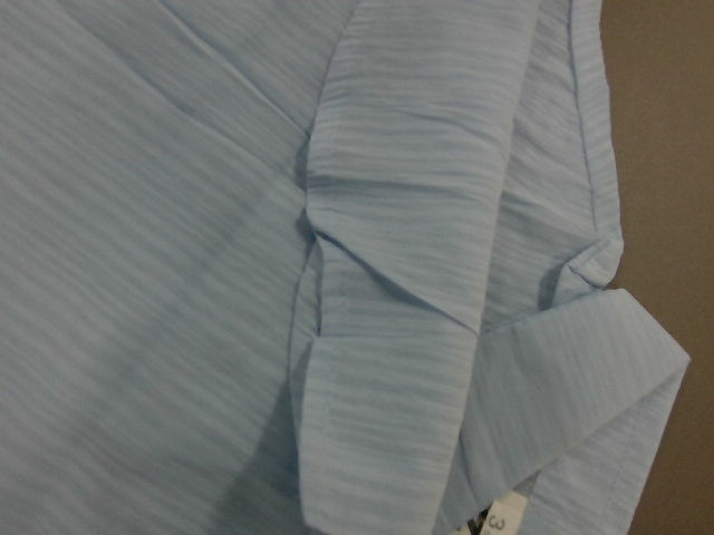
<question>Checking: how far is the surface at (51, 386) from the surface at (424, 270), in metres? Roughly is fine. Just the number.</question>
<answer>0.12</answer>
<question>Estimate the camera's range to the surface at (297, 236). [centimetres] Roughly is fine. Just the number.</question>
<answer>17</answer>
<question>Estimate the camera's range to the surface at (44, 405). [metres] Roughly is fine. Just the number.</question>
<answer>0.15</answer>
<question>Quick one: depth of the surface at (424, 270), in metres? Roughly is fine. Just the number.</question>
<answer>0.18</answer>
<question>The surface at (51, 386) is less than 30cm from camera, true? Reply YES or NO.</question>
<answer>YES.</answer>
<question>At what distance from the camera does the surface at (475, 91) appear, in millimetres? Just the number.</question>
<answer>197</answer>
